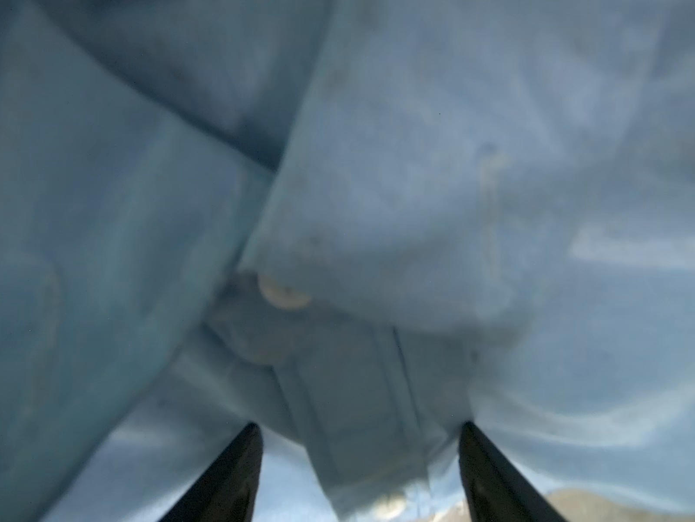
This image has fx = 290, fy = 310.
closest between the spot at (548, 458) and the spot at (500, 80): The spot at (500, 80).
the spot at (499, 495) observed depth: 66 mm.
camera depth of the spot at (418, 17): 50 mm.
